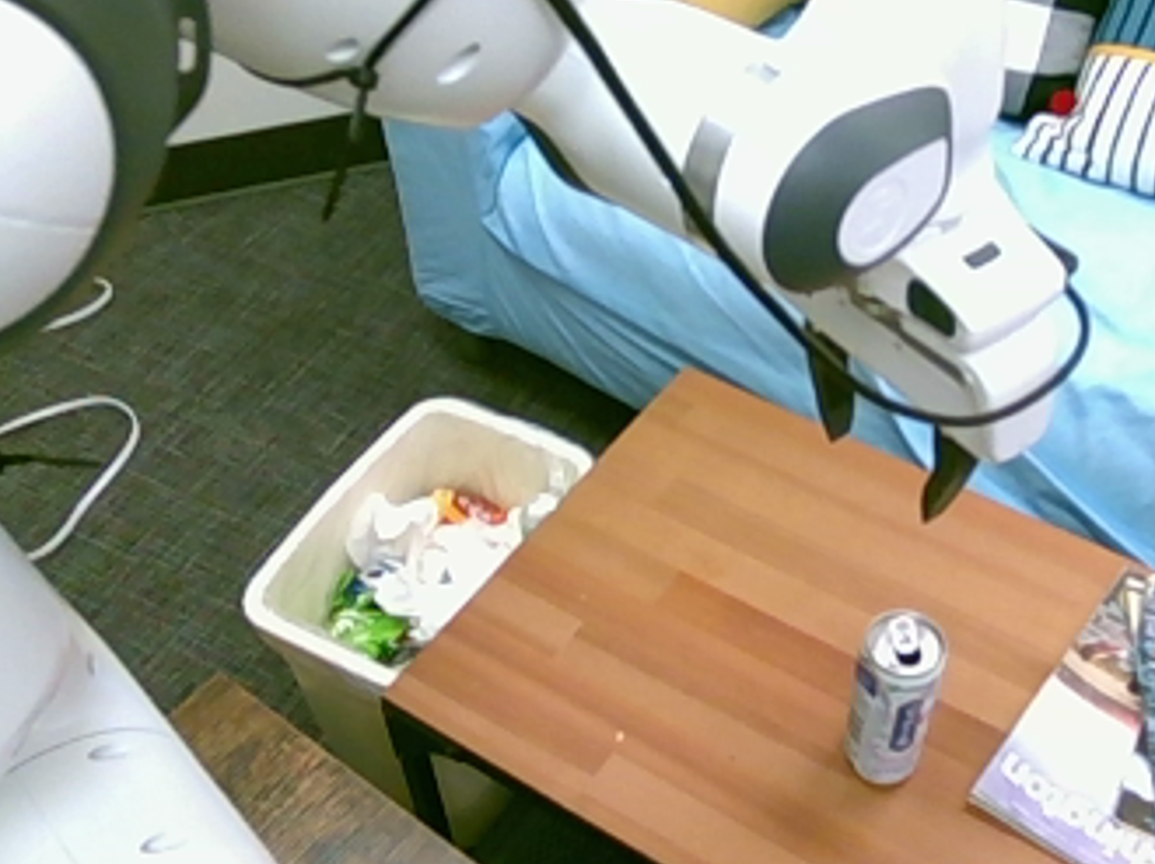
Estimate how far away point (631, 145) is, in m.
0.602
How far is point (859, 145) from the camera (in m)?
0.555
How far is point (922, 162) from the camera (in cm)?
58.1
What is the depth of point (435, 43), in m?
0.373
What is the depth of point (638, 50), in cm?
60.2
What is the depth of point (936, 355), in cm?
70.8
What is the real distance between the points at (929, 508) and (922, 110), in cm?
29.3
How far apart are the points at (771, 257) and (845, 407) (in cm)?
28.6
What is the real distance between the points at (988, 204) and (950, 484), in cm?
17.7
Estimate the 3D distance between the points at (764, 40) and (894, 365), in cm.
21.4
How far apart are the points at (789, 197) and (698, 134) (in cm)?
5.1
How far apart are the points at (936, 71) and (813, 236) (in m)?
0.094
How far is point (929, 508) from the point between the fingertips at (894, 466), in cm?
4.7
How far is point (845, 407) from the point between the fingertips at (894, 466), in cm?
4.7
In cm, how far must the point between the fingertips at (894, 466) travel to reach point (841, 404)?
5.0
